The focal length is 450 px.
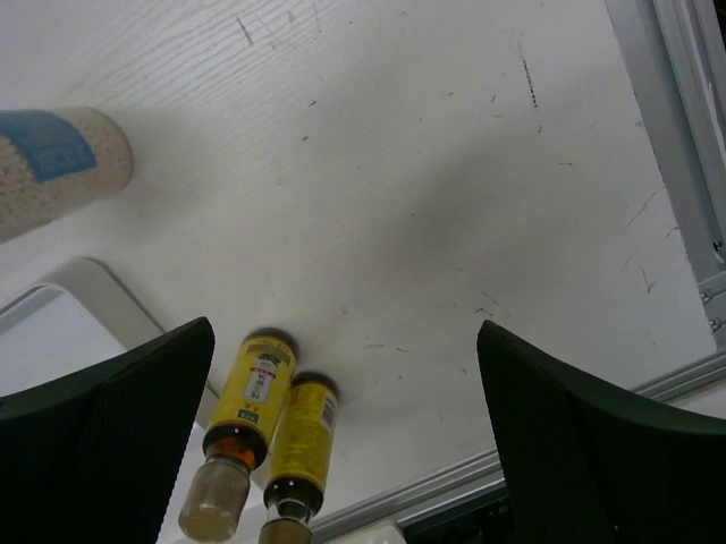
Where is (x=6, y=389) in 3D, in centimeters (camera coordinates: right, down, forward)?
(-28.8, 8.9, 35.4)

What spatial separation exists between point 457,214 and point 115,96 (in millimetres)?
229

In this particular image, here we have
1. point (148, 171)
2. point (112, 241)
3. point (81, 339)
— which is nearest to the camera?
point (148, 171)

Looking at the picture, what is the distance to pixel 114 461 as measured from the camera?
0.091m

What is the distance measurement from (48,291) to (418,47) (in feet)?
0.983

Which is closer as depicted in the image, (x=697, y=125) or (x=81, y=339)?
(x=697, y=125)

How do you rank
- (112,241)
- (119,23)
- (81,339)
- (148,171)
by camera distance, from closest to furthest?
(119,23)
(148,171)
(112,241)
(81,339)

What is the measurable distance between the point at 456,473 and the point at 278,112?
338 millimetres

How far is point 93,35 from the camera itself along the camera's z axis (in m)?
0.257

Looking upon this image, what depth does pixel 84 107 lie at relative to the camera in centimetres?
27.1

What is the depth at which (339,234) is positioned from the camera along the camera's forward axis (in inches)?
12.06

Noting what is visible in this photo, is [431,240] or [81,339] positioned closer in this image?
[431,240]

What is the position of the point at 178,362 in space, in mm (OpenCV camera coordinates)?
(-51, 23, 122)

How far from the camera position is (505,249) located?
0.310m

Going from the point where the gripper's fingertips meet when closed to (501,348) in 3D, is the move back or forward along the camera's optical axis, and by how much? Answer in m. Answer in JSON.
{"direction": "back", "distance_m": 0.026}

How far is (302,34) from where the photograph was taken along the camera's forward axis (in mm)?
257

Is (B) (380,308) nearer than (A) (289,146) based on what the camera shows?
No

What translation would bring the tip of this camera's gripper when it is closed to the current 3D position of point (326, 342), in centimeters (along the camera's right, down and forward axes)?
(-2.2, 3.3, 19.3)

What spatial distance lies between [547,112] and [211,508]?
0.945 ft

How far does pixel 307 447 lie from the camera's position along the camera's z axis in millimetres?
284

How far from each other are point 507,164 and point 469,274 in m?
0.080

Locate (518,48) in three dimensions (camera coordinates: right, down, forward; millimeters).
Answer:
(92, -136, 259)

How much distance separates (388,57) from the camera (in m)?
0.261

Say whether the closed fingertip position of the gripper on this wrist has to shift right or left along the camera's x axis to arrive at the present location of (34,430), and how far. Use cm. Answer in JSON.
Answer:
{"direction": "left", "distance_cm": 4.5}

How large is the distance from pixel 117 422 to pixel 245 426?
6.48 inches

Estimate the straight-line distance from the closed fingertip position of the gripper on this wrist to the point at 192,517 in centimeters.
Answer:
13.3

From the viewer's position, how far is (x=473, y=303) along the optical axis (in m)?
0.327
